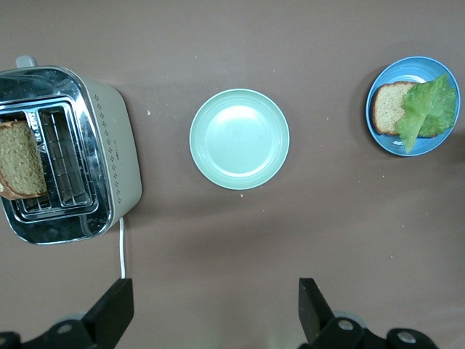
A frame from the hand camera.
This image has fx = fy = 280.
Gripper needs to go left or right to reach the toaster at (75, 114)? Easy: left.
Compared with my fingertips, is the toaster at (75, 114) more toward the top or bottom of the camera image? The toaster at (75, 114) is nearer the top of the camera image than the fingertips.
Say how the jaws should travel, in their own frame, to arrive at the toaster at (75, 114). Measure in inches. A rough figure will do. The gripper should go 8 inches left, 5 inches up and 9 inches forward.
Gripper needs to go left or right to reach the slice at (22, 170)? Easy: left.
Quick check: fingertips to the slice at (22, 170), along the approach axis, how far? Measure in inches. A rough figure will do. Looks like 9 inches.
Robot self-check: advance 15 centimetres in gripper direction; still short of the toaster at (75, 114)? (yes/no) yes
